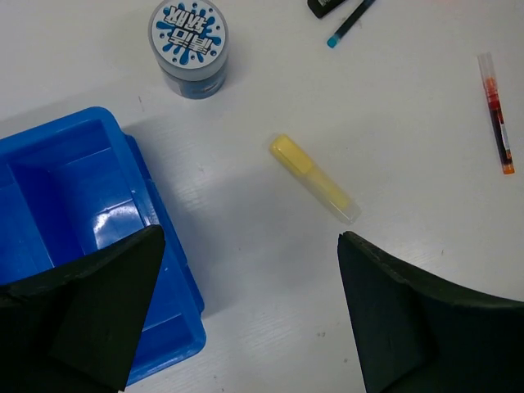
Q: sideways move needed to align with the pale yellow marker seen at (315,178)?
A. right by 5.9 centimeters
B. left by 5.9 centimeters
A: A.
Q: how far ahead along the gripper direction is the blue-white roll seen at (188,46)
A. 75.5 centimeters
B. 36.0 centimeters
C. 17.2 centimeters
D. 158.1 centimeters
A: C.
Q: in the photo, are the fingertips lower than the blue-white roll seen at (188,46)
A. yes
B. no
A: A.
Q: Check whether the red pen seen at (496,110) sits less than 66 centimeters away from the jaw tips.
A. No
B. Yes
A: B.
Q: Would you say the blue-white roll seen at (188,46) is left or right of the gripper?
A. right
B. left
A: B.
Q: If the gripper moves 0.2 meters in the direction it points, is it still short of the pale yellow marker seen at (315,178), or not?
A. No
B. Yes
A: A.
